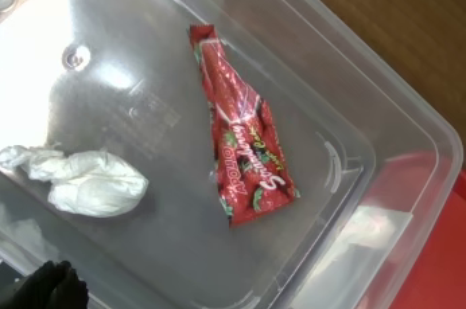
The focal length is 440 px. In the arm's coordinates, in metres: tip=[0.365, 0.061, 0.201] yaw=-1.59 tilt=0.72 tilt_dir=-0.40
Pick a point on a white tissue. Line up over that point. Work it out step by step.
White tissue: at (97, 184)
Going straight down, the gripper lands at: (194, 241)
Gap right in the picture ≈ -0.060 m
Gap up in the picture ≈ 0.032 m
Picture right, in the arm's axes = (cos(yaw), sin(yaw)) = (cos(-1.59), sin(-1.59)) = (-0.019, -1.000)
Picture up, in the arm's axes = (-sin(yaw), cos(yaw)) = (1.000, -0.019)
Move = gap right × picture right + gap up × picture up = -0.060 × (-0.019, -1.000) + 0.032 × (1.000, -0.019) = (0.033, 0.059) m
Target = tip + move = (0.365, 0.061) + (0.033, 0.059) = (0.398, 0.120) m
Distance to move = √(0.033² + 0.059²) = 0.068 m
Lined up to begin with (within 0.02 m)? 0.068 ≥ 0.02, so no
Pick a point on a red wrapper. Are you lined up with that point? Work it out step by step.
Red wrapper: at (253, 178)
Going straight down, the gripper lands at: (194, 241)
Gap right in the picture ≈ 0.036 m
Gap up in the picture ≈ 0.043 m
Picture right, in the arm's axes = (cos(yaw), sin(yaw)) = (cos(-1.59), sin(-1.59)) = (-0.019, -1.000)
Picture up, in the arm's axes = (-sin(yaw), cos(yaw)) = (1.000, -0.019)
Move = gap right × picture right + gap up × picture up = 0.036 × (-0.019, -1.000) + 0.043 × (1.000, -0.019) = (0.042, -0.037) m
Target = tip + move = (0.365, 0.061) + (0.042, -0.037) = (0.407, 0.024) m
Distance to move = √(0.042² + (-0.037)²) = 0.056 m
Lined up (within 0.02 m)? 0.056 ≥ 0.02, so no
